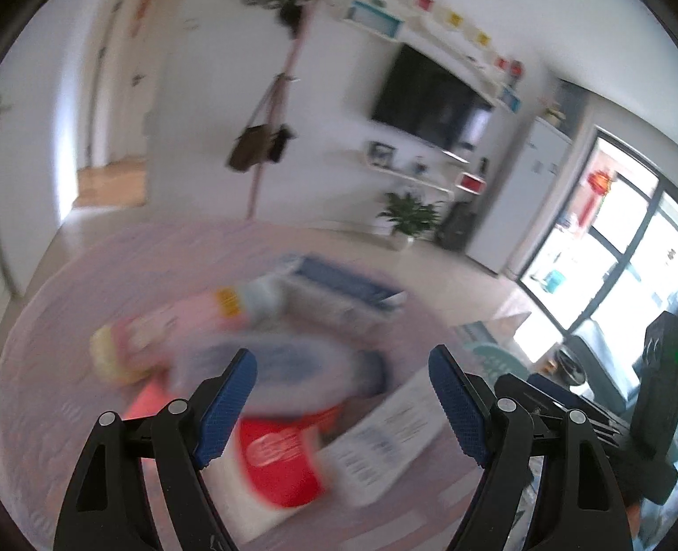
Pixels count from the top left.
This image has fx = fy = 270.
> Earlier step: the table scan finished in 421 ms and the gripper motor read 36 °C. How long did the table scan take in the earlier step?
421 ms
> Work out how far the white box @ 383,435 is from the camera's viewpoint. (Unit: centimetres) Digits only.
17
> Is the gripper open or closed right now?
It is open.
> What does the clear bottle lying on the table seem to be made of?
It seems to be made of transparent plastic.
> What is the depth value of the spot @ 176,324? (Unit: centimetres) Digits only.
17
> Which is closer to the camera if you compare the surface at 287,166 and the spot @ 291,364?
spot @ 291,364
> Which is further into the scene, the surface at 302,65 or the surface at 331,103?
surface at 331,103
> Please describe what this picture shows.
A black gripper with blue pads is over a table holding a clear bottle, a pink bottle and some packages, with a wall-mounted TV, a potted plant and glass doors in the room behind.
